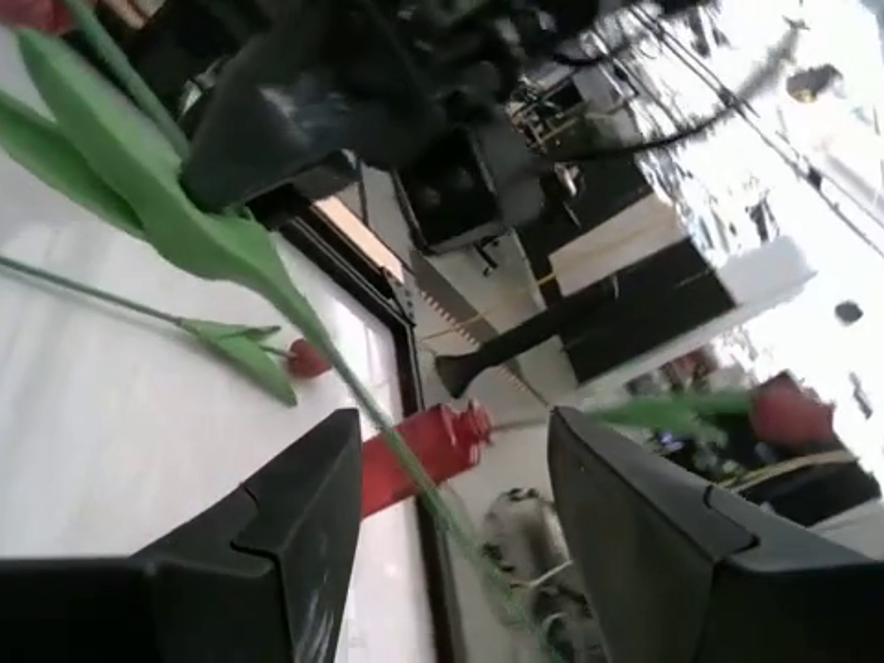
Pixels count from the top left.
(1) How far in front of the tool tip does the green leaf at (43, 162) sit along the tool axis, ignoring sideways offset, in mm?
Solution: 60 mm along the approach axis.
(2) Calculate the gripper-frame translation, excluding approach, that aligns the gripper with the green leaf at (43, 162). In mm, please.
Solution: Move 102 mm left and 44 mm up.
